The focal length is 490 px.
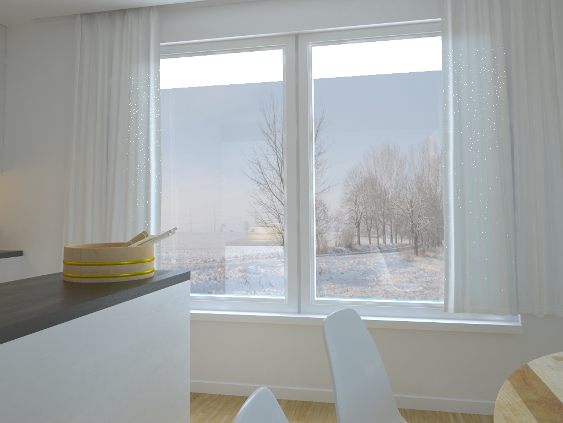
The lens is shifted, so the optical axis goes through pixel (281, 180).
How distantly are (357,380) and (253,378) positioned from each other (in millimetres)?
1847

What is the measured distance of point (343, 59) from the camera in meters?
3.35

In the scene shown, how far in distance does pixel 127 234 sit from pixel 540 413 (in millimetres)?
2795

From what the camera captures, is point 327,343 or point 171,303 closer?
point 327,343

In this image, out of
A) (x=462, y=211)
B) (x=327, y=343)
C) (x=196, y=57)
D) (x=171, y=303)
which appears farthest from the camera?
(x=196, y=57)

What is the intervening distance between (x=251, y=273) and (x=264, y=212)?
0.43 m

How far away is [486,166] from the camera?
2942mm

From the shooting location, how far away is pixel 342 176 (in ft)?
10.8

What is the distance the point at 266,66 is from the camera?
11.4 ft

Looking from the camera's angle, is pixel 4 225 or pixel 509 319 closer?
pixel 509 319

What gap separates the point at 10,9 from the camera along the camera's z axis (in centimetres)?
352

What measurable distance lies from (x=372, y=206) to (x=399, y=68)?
94cm

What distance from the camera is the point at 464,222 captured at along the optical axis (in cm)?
299

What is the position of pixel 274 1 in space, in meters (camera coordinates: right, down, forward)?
(-0.05, -1.24, 3.39)

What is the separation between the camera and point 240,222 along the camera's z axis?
11.3 feet

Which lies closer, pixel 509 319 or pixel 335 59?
pixel 509 319

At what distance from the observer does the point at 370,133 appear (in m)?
3.28

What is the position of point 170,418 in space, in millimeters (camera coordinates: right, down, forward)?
(-472, 1014, 2075)

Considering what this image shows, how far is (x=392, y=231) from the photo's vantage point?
321 centimetres

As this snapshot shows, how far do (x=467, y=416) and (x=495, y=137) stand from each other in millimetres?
1672

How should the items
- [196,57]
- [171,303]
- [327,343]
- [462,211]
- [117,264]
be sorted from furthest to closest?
[196,57], [462,211], [171,303], [117,264], [327,343]

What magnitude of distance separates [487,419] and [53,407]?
251cm

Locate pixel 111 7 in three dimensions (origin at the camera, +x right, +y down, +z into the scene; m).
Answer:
(-1.22, -1.25, 3.50)
